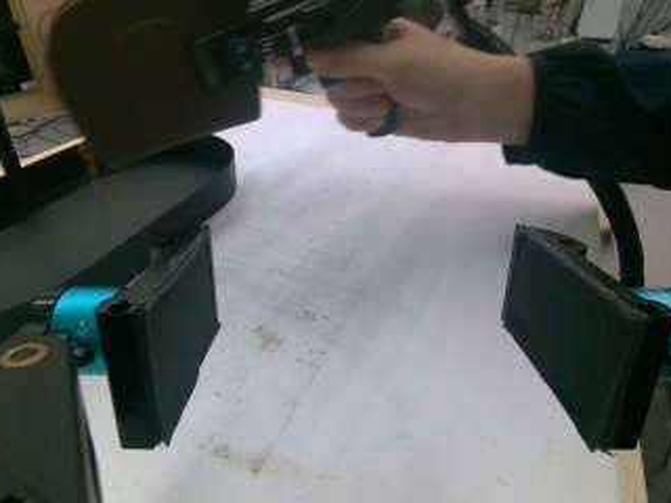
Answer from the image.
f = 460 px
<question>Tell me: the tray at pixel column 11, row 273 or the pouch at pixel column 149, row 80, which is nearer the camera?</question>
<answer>pouch</answer>
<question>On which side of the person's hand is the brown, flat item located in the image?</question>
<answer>To the left of the hand</answer>
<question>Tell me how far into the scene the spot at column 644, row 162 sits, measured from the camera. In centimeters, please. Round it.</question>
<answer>33</answer>
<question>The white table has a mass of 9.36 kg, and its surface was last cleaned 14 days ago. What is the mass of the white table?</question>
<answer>9.36 kg</answer>
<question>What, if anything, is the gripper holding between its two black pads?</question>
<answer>Nothing</answer>
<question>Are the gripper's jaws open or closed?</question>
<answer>Open</answer>
